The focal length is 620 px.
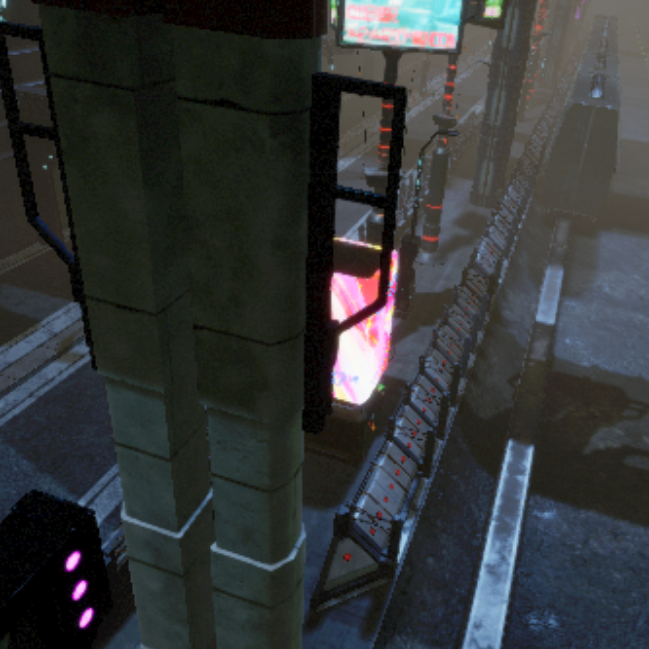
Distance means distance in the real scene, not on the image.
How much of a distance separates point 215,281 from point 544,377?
13.3m

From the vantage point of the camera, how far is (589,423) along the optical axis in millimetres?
16154

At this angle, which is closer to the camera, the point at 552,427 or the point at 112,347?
the point at 112,347

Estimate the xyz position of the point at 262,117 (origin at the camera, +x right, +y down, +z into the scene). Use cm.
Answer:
(-43, -151, 449)

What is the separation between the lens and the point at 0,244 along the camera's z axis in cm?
2058

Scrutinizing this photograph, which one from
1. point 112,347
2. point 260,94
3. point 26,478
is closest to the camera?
point 260,94

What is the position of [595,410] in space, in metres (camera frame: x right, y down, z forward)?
(7.53, 2.34, 16.61)

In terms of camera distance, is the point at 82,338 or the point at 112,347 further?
the point at 82,338

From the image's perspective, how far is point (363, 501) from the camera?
1170 centimetres

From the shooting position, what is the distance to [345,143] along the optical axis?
31648 millimetres

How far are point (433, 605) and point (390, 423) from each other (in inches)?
131

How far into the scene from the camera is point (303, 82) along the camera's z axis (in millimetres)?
4465

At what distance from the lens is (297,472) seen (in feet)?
22.5

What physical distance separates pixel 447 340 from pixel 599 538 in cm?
586

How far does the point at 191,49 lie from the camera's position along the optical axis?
14.6 ft

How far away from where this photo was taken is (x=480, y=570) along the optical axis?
11.8 meters

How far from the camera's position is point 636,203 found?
30226 millimetres

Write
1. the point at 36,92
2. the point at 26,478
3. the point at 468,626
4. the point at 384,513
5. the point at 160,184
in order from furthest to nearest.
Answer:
the point at 36,92
the point at 26,478
the point at 384,513
the point at 468,626
the point at 160,184

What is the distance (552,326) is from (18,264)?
16.5 metres

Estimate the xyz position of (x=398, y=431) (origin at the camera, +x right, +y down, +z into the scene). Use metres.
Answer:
(1.63, 2.20, 13.26)

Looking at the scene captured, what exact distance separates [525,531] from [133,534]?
8747mm

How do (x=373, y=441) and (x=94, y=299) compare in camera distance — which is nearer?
(x=94, y=299)

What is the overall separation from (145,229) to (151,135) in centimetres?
79
